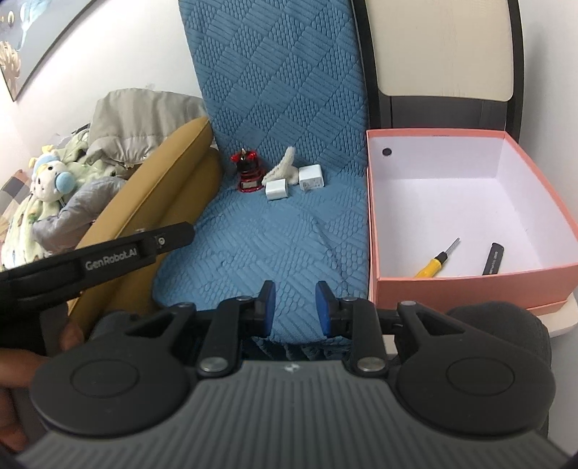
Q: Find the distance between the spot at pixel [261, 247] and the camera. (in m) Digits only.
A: 0.464
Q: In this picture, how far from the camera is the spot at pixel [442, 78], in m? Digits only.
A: 0.386
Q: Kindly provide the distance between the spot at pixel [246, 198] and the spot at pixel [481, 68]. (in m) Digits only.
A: 0.577
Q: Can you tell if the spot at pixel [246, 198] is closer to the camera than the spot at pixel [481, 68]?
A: nope
